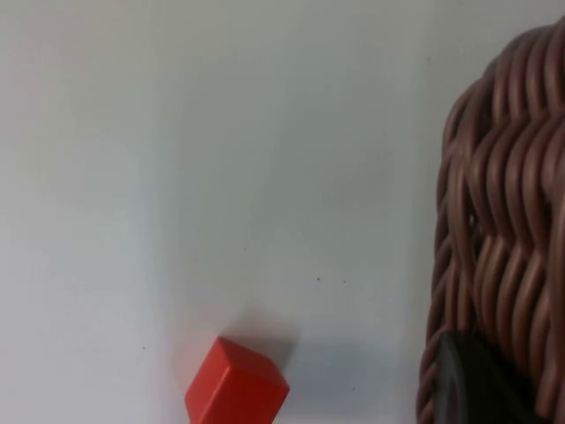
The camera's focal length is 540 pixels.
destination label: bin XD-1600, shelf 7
Camera distance of the spot at pixel [50, 126]? (Unit: mm)

Around 194 millimeters.

Depth to the red block at pixel [237, 387], please. (Unit: mm)

Close to 203 millimeters.

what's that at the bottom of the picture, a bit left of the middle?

it's a red block.

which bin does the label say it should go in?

it should go in bin XD-1600.

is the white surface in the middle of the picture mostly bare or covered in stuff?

mostly bare

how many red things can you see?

there's just one red thing in view.

